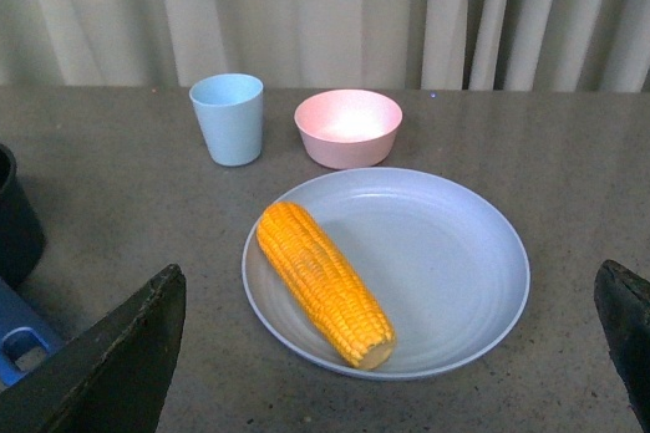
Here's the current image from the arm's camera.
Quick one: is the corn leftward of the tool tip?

Yes.

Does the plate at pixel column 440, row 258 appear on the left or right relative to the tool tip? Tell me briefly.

Easy: right.

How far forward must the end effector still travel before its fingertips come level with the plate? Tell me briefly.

25.2 cm more.

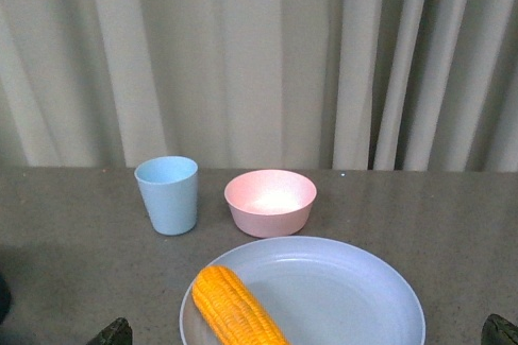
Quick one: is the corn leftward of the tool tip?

Yes.

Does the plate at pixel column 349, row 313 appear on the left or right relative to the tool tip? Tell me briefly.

Easy: right.

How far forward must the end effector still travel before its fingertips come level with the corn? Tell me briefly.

17.9 cm more.

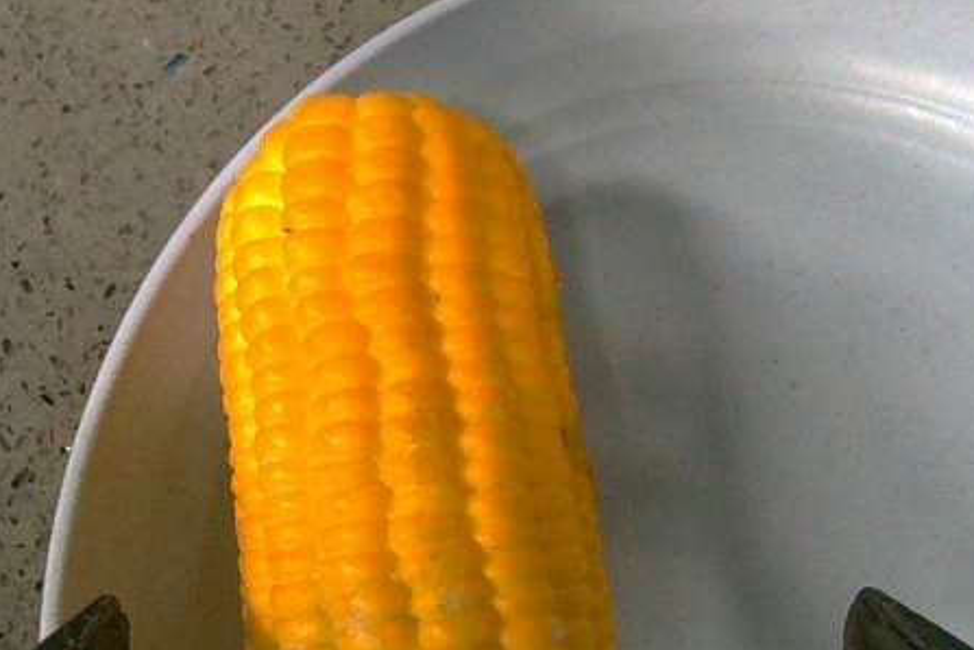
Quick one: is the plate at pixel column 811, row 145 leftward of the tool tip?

No.

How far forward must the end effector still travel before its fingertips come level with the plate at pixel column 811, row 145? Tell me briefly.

8.4 cm more.

